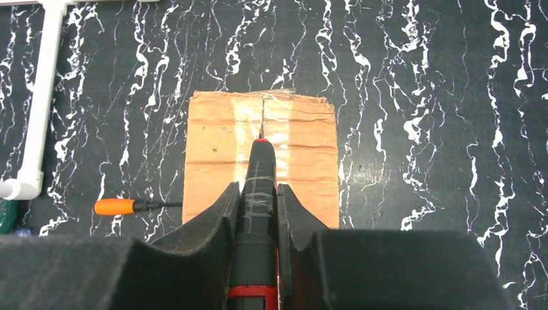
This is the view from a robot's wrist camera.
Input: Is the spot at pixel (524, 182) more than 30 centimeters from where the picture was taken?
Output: Yes
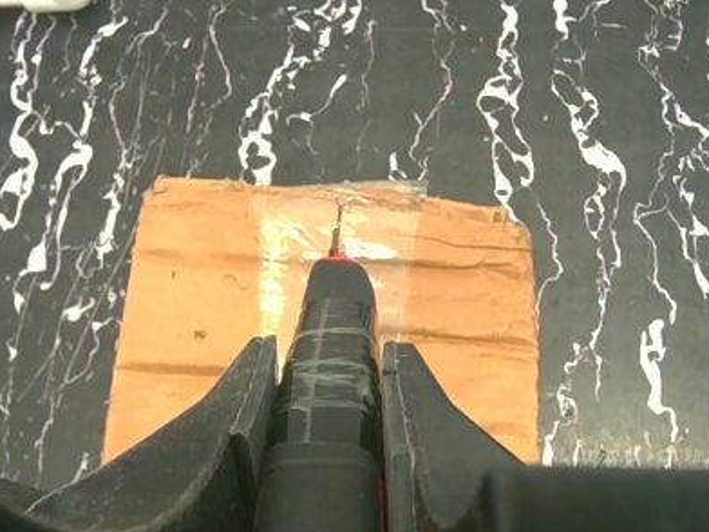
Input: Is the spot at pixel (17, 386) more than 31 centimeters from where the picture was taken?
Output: Yes
